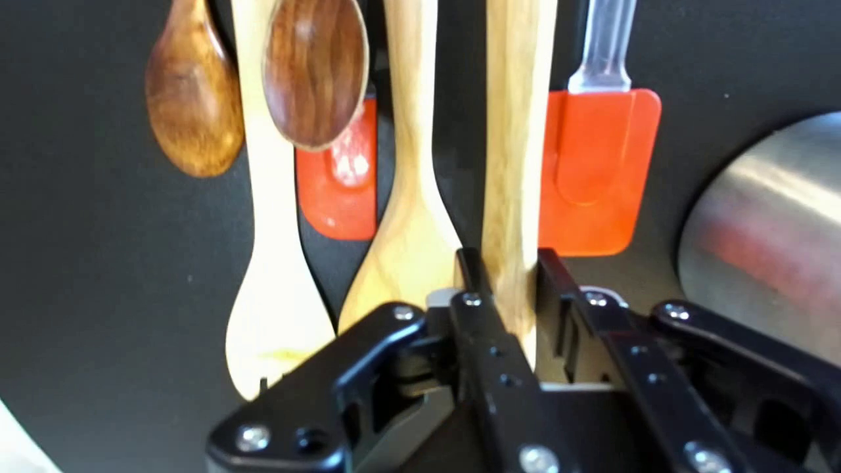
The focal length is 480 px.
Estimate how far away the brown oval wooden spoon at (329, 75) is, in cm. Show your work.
True span ~ 4.2 cm
Edges: (263, 75), (367, 75)
Span in pixels = 367 - 263 = 104 px
Distance = focal length * true span / span in pixels = 480 * 4.2 / 104 = 19.4 cm
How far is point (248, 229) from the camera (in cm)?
24.4
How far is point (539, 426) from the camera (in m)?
0.075
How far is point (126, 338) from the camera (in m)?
0.275
